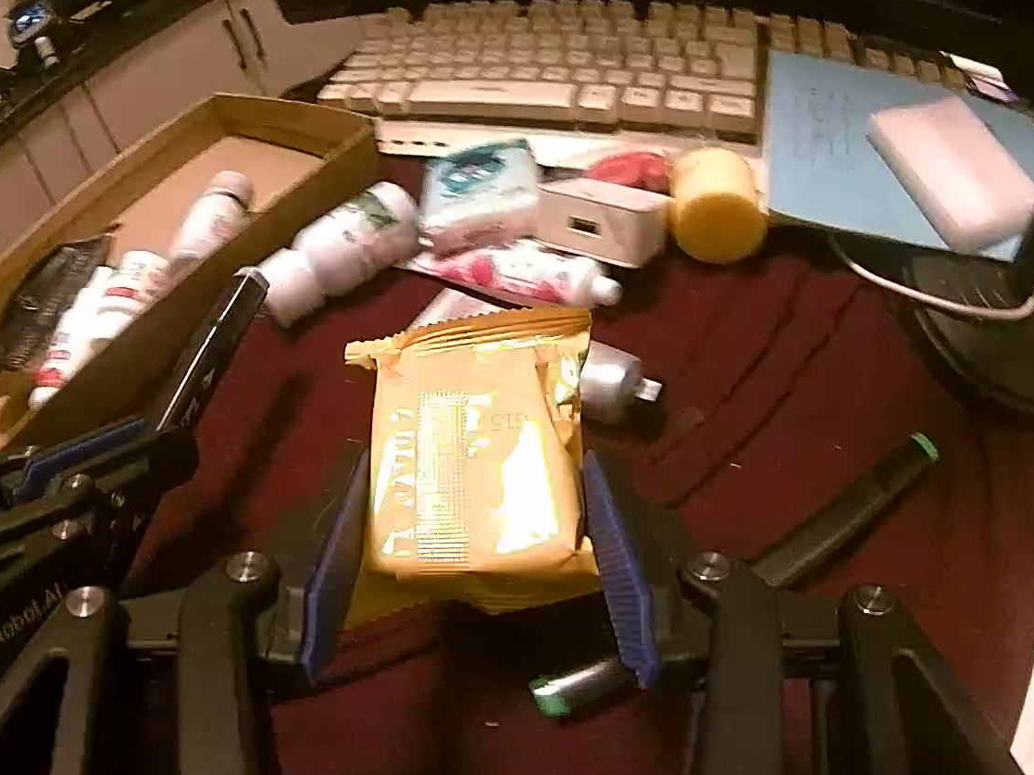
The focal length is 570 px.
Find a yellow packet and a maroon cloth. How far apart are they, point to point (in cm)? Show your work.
Yellow packet: pixel (476, 418), depth ≈ 11.8 cm
Maroon cloth: pixel (419, 768), depth ≈ 11.9 cm
Gap across the image ≈ 10.5 cm
Depth gap = 11.9 - 11.8 = 0.1 cm
Straight-line distance = sqrt(gap across the image^2 + depth gap^2) = sqrt(10.5^2 + 0.1^2) = 10.5 cm
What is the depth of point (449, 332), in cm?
13.9
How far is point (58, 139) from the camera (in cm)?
79.0
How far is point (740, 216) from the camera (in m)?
0.21
